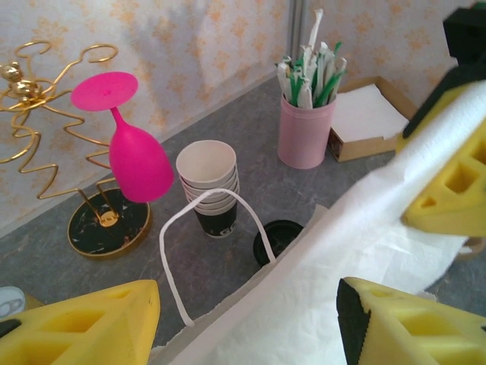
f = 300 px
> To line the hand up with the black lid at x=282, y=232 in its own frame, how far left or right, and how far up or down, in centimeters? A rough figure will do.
right: 6 centimeters, then down: 21 centimeters
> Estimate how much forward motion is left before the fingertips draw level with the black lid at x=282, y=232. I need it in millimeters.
about 330 millimeters
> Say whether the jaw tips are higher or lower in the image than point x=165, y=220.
lower
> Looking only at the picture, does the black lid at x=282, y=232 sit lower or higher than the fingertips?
higher
